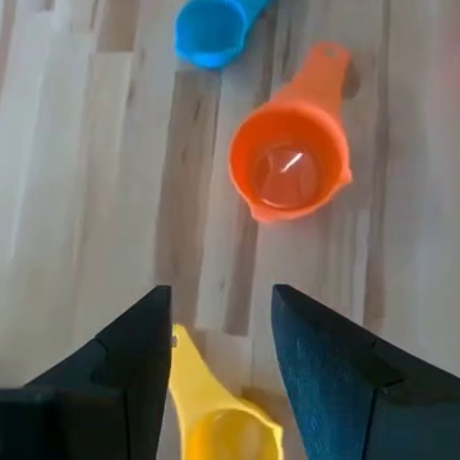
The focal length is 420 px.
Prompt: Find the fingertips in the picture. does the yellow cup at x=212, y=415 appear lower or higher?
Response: lower

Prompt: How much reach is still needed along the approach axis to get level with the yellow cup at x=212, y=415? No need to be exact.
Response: approximately 147 mm

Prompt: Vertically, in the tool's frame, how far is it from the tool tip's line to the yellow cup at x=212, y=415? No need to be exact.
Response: 178 mm down

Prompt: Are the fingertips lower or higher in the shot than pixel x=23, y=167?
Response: lower

